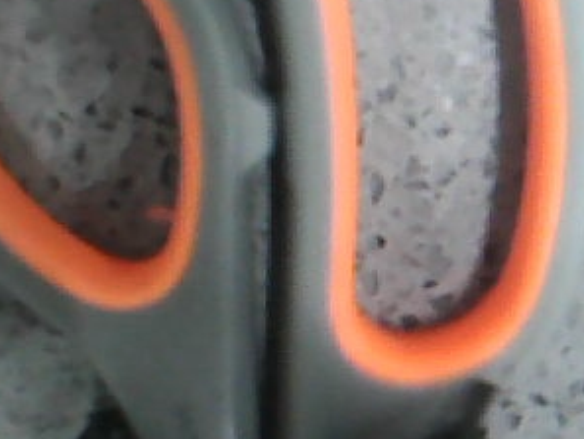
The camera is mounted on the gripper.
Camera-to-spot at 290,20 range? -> 0.099 m
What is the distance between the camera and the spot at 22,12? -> 0.110 m
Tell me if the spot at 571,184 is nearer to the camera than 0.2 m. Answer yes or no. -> yes
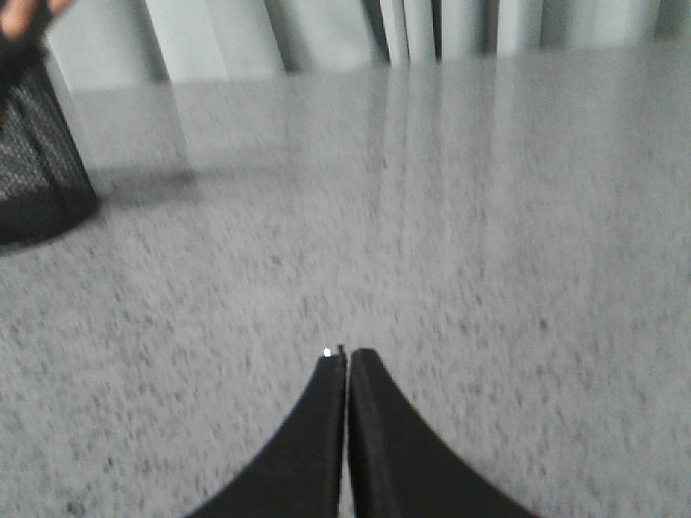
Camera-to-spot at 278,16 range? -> 0.578 m
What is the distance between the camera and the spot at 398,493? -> 0.064 m
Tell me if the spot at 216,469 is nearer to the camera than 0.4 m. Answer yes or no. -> yes
